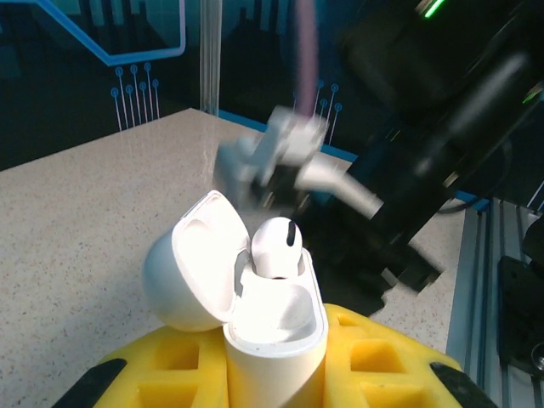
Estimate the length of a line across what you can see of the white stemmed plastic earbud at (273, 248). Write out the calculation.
Actual span ≈ 1.4 cm
Endpoints: (251, 248), (301, 248)
Apparent span = 301 - 251 = 50 px
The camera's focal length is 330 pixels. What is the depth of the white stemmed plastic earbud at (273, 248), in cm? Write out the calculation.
Depth = focal length * actual span / apparent span = 330 * 1.4 / 50 = 9.2 cm
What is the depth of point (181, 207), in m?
0.522
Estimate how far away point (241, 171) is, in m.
0.143
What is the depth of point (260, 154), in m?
0.144
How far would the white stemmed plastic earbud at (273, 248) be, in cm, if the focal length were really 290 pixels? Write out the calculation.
Depth = focal length * actual span / apparent span = 290 * 1.4 / 50 = 8.1 cm
